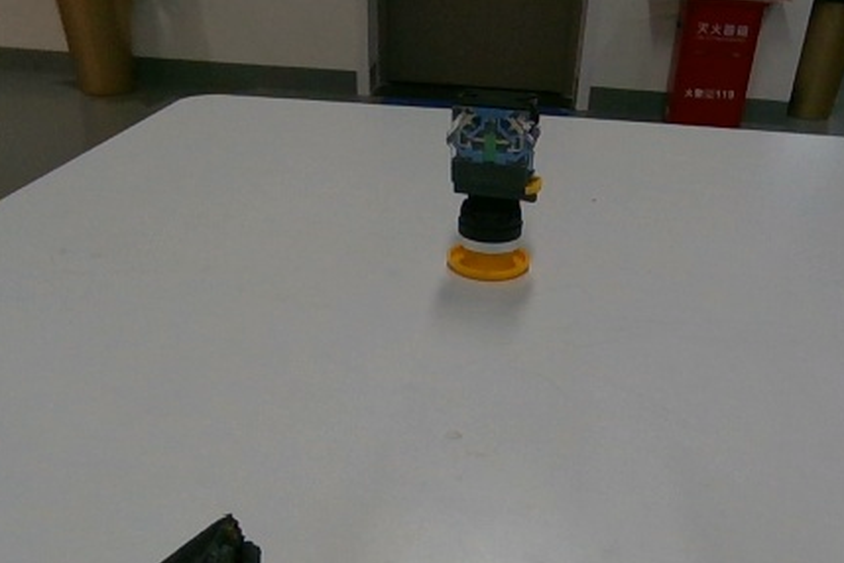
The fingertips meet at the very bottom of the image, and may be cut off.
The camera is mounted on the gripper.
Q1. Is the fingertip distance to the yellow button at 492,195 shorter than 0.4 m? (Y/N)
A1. Y.

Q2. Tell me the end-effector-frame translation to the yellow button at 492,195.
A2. Left: 0.009 m, then down: 0.031 m, then forward: 0.265 m.

